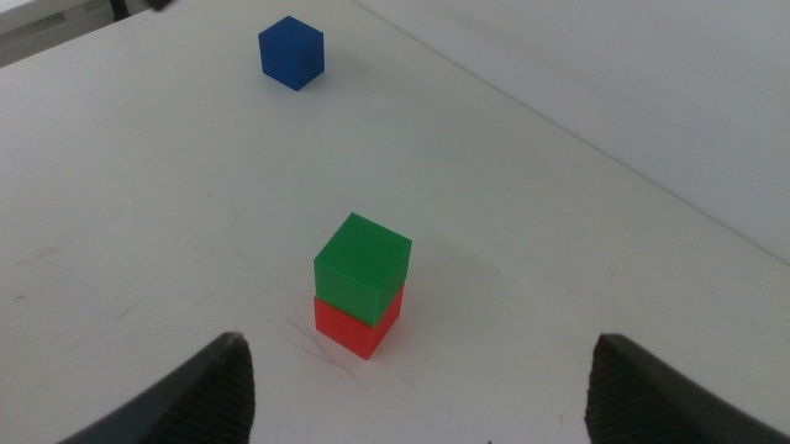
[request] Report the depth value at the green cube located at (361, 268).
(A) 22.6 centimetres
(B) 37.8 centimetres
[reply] B
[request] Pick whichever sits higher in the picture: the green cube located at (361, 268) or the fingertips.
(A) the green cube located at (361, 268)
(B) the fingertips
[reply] A
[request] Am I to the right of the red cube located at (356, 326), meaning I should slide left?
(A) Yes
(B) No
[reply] A
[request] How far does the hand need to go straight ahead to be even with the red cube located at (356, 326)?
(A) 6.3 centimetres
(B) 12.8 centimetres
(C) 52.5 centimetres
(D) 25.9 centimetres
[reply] D
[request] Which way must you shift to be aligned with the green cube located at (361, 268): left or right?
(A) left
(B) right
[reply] A
